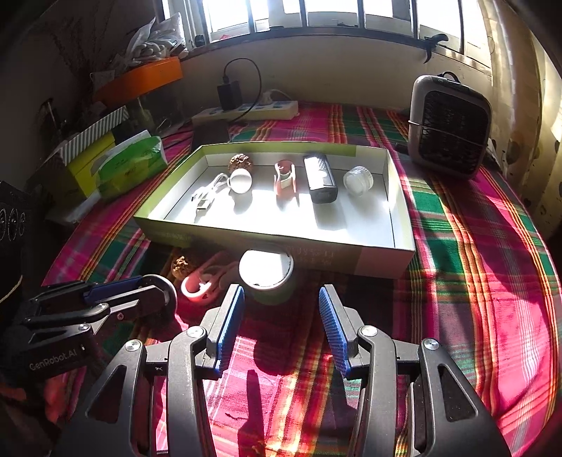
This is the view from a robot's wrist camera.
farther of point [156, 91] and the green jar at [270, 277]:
Point [156, 91].
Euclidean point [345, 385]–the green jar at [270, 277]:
3 in.
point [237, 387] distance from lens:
4 in.
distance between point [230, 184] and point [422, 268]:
8 in.
